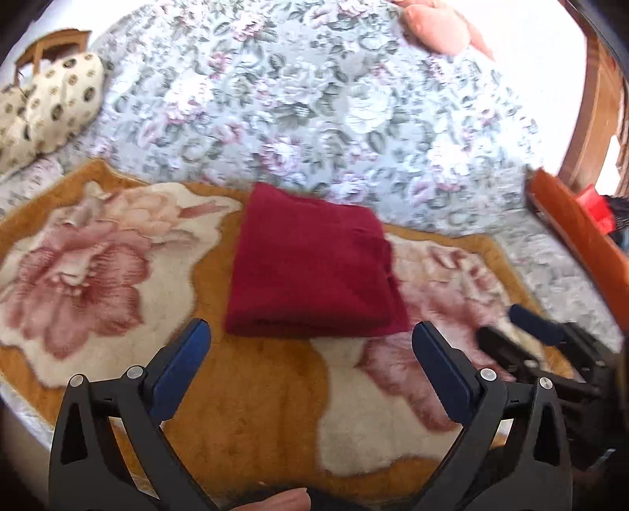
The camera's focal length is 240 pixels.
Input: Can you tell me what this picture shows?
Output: Black gripper jaws with blue pads reach over a bed where a folded dark red cloth lies on a brown and cream flowered blanket.
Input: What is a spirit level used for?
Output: A spirit level is used to check whether a surface is perfectly horizontal or vertical.
Input: Work out which of the plush rose-patterned blanket at pixel (256, 412) and the dark red garment at pixel (310, 267) is closer to the camera. Answer in a sentence.
Output: Of the two, the plush rose-patterned blanket at pixel (256, 412) and the dark red garment at pixel (310, 267), the one nearest the camera is the plush rose-patterned blanket.
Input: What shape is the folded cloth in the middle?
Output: It is roughly square.
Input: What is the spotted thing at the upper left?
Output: A cream cushion with dark spots.
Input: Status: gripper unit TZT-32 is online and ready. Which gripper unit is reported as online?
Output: The gripper unit reported as online is TZT-32.
Input: Roughly how far is the plush rose-patterned blanket at pixel (256, 412) from the dark red garment at pixel (310, 267) in the actual scene? Answer in a sentence.
Output: The estimated distance from the dark red garment at pixel (310, 267) to the plush rose-patterned blanket at pixel (256, 412) is 5.9 inches.
